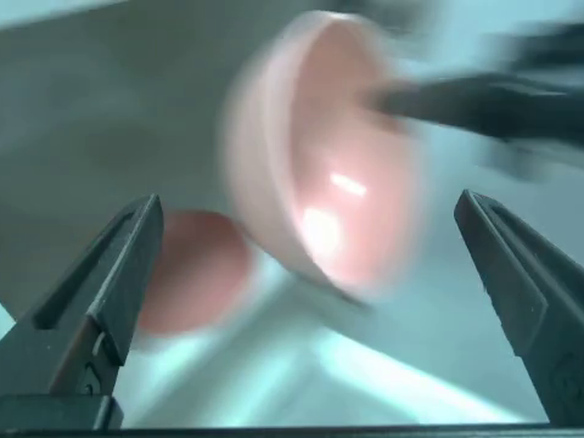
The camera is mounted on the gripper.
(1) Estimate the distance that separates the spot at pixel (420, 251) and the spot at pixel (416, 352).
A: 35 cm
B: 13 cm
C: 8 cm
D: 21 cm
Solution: D
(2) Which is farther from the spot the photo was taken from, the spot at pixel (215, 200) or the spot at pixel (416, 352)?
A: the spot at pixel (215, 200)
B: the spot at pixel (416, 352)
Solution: B
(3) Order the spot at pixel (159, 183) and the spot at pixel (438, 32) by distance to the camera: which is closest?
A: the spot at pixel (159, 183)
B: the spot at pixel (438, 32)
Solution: B
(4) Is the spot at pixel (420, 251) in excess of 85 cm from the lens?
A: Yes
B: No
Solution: B
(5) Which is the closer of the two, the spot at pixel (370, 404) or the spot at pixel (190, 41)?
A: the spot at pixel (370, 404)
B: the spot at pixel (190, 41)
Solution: B
